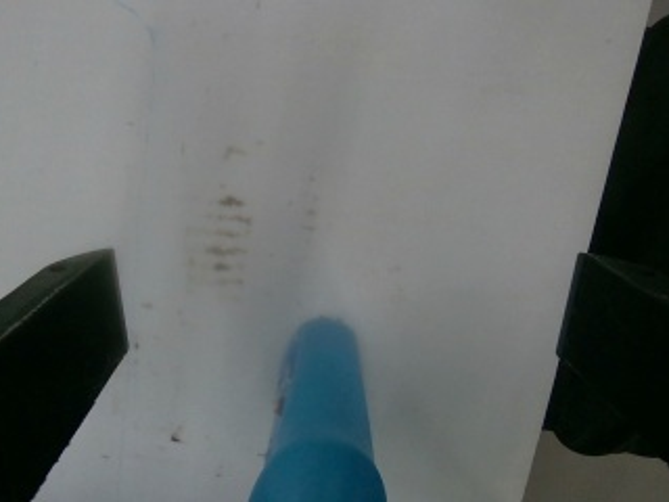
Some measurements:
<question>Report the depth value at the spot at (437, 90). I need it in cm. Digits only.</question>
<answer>29.4</answer>
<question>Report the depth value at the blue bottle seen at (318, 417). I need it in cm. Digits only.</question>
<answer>18.3</answer>
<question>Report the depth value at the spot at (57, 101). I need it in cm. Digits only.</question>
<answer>28.9</answer>
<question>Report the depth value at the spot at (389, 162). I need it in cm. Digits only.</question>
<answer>30.0</answer>
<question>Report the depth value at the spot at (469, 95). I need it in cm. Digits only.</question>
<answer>29.5</answer>
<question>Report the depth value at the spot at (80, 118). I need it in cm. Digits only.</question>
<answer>29.0</answer>
